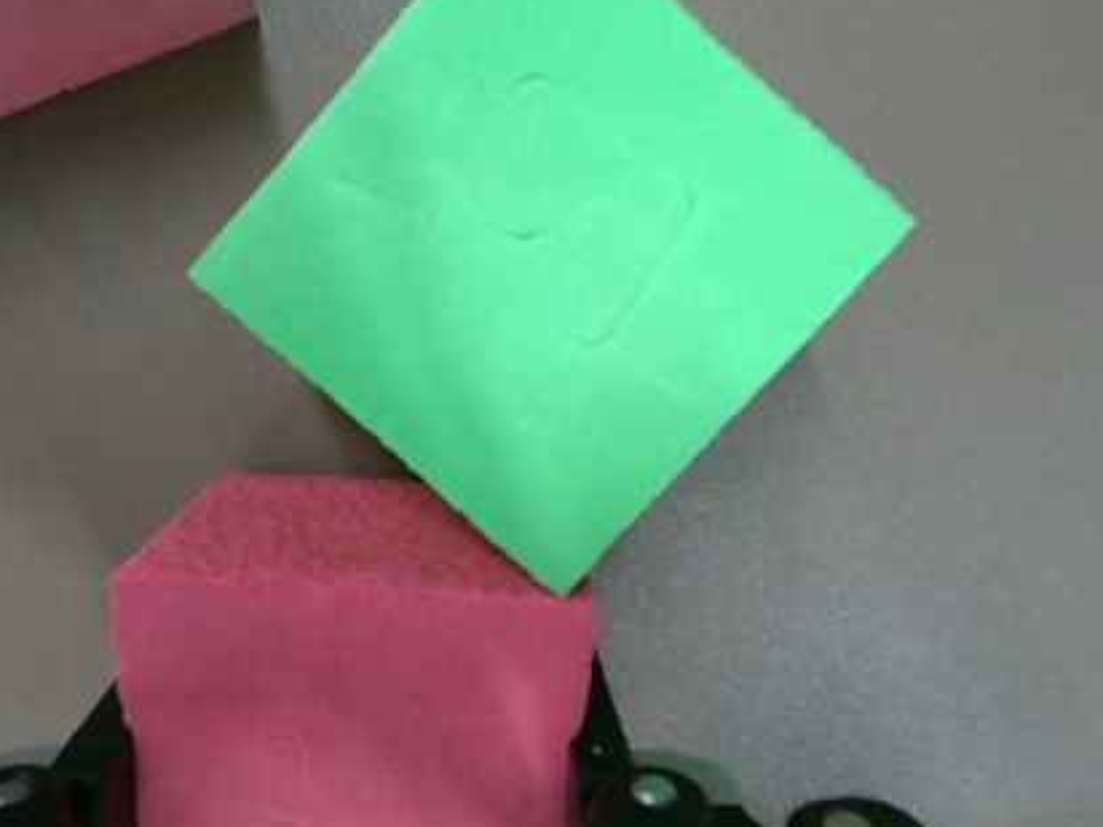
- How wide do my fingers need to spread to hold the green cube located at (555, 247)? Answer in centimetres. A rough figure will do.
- 6 cm
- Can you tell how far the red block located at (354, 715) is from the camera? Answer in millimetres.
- 125 mm
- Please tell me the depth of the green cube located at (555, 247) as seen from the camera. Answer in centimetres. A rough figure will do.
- 12 cm
